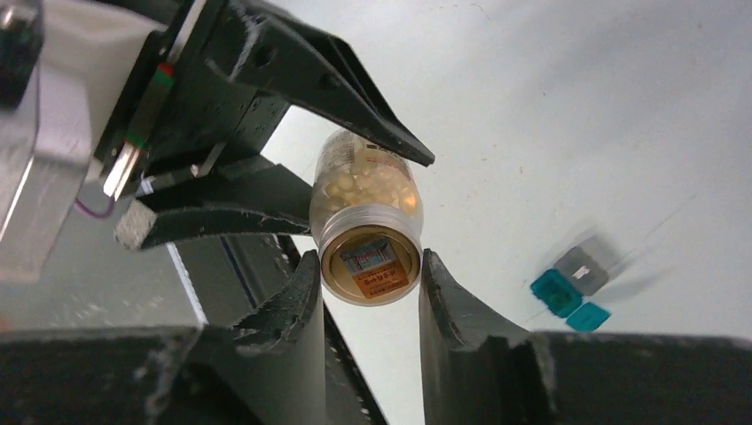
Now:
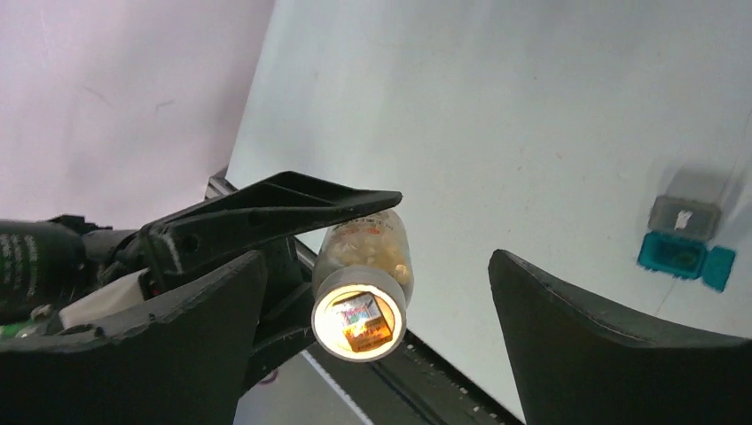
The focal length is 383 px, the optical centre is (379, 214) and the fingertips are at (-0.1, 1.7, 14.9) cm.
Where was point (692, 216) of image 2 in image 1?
[587, 273]
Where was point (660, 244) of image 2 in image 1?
[549, 281]
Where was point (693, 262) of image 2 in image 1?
[563, 305]
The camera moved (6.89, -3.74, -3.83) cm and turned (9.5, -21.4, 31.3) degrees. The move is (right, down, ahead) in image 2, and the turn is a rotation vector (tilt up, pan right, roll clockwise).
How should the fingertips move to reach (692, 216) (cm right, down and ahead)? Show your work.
Same point in image 1: (587, 273)
Lens distortion: small
Corrected for the turn = (587, 273) rotated by (-9.5, 21.4, -31.3) degrees = (855, 158)
Shift in x = 855 - 692 = 163 px
Pixels from centre = 855 - 379 = 476 px
Depth = (focal length · move right - pixels from centre · move ahead) / shift = (383 · 6.89 - 476 · (-3.83)) / 163 = (2638.87 - (-1823.08)) / 163 = 4461.95 / 163 = 27.4 cm
Right of the camera ≈ 22.7 cm
Down from the camera ≈ 0.2 cm
Offset = (right, down, depth) - fingertips = (22.7, 0.2, 27.4) - (-0.1, 1.7, 14.9) = (22.8, -1.5, 12.5) cm
Would the fingertips close on that exact spot? no
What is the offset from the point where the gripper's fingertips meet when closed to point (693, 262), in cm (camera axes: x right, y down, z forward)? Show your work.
Same point in image 1: (563, 305)
Lens distortion: small
Corrected for the turn = (563, 305) rotated by (-9.5, 21.4, -31.3) degrees = (851, 213)
Shift in x = 851 - 693 = 158 px
Pixels from centre = 851 - 379 = 472 px
Depth = (focal length · move right - pixels from centre · move ahead) / shift = (383 · 6.89 - 472 · (-3.83)) / 158 = (2638.87 - (-1807.76)) / 158 = 4446.63 / 158 = 28.1 cm
Right of the camera ≈ 23.4 cm
Down from the camera ≈ 3.6 cm
Offset = (right, down, depth) - fingertips = (23.4, 3.6, 28.1) - (-0.1, 1.7, 14.9) = (23.5, 1.9, 13.2) cm
Would the fingertips close on that exact spot? no
